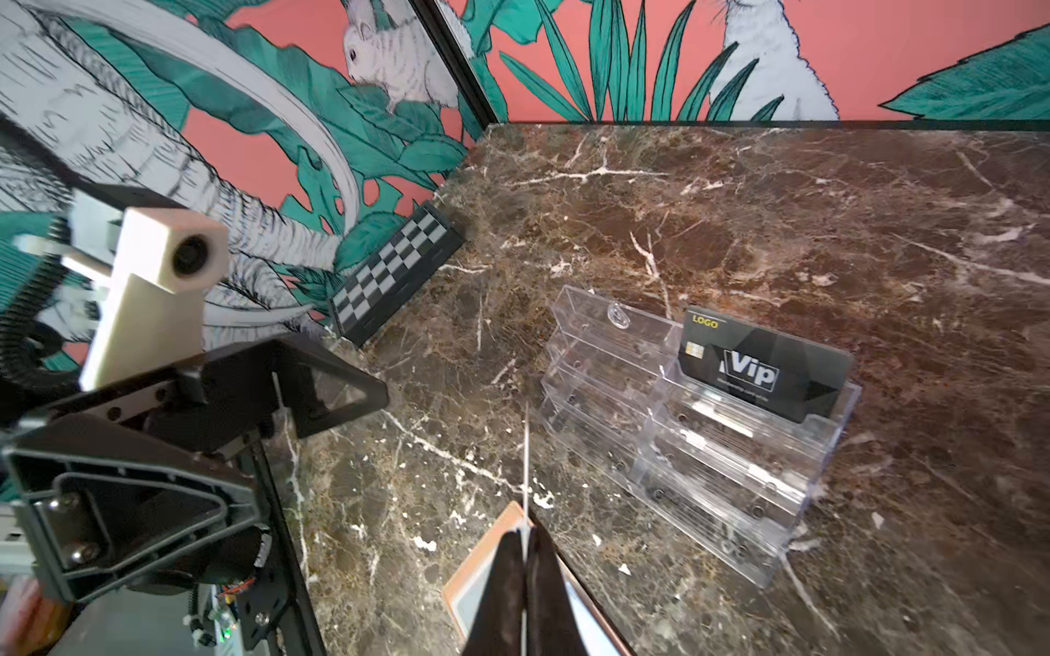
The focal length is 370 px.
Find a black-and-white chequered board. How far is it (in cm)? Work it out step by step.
Position in the image: (398, 273)
Endpoints: (340, 326), (447, 219)
Span in pixels = sqrt((447 - 340)^2 + (326 - 219)^2) = 151 px
Physical span: about 23.6 cm
Distance from the camera = focal length * physical span / span in pixels = 370 * 23.6 / 151 = 57.8 cm
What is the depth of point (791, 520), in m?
0.248
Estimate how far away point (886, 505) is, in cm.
23.1
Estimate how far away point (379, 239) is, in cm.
74.9
